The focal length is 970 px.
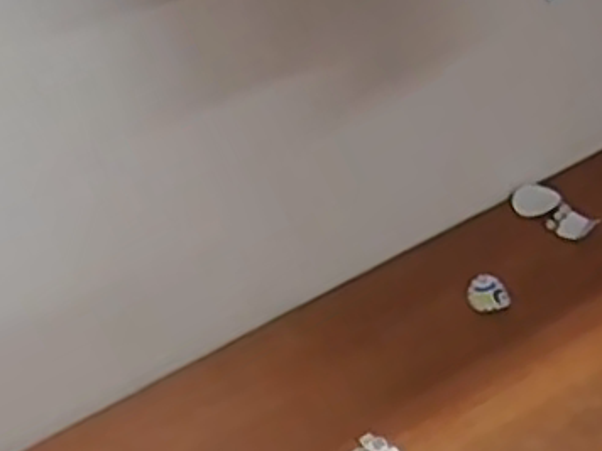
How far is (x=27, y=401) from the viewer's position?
1077mm

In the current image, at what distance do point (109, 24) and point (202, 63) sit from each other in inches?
3.84

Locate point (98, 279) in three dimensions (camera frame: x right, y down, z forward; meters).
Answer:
(-0.200, 0.058, 1.057)

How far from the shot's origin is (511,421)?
984 mm

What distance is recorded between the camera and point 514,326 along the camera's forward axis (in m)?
1.088

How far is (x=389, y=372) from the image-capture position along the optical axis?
3.470ft

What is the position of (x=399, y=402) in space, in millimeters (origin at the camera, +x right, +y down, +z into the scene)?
(106, 190, 1026)

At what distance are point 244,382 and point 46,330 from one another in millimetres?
206

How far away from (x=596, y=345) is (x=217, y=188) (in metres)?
0.448

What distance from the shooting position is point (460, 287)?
1132 mm

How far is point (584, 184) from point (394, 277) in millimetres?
297

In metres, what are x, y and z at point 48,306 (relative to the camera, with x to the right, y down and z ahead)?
(-0.247, 0.085, 1.045)

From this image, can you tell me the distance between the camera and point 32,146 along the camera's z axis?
3.227ft

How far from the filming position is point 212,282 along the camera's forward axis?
43.42 inches

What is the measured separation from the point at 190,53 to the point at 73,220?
20.2 centimetres

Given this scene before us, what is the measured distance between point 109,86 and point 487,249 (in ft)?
1.546

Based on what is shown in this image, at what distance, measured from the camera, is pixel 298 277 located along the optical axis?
1.139 metres

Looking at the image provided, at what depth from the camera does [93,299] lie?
1062 millimetres
